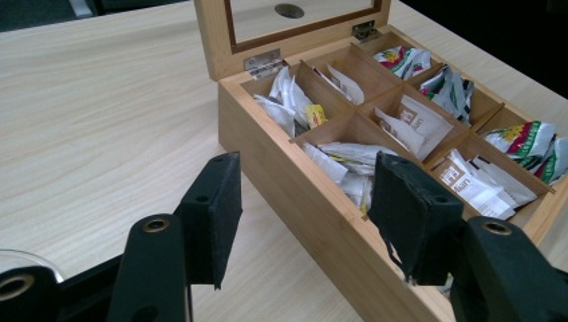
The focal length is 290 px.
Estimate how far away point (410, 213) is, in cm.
8.1
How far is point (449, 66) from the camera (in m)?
0.298
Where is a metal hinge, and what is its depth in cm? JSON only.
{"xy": [263, 65], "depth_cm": 25.0}
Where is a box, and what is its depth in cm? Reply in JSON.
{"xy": [339, 40], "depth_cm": 29.7}
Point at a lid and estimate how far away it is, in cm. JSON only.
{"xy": [249, 28], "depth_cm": 23.8}
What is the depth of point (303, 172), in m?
0.188
